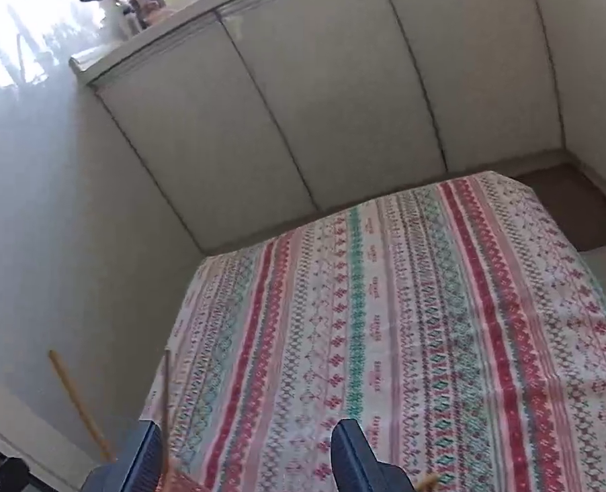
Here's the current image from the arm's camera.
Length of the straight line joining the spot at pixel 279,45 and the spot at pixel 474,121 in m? 0.549 metres
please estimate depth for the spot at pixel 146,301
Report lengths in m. 0.960 metres
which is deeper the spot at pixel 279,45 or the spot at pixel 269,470 the spot at pixel 279,45
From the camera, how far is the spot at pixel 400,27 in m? 0.918 metres
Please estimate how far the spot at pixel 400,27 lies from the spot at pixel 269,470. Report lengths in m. 0.997 metres
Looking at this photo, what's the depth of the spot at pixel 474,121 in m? 1.045 metres
